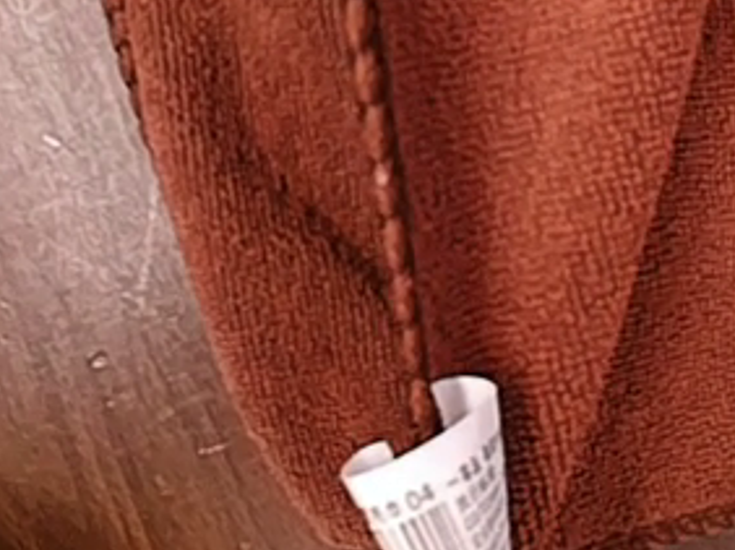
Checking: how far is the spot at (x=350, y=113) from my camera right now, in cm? 11.4 centimetres
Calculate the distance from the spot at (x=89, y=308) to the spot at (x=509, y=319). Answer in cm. 6.2 centimetres
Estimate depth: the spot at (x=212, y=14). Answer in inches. 4.4 inches
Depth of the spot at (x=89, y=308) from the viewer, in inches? 5.1 inches
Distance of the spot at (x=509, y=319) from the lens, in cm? 11.7 centimetres
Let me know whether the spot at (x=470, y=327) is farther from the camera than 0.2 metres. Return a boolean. false
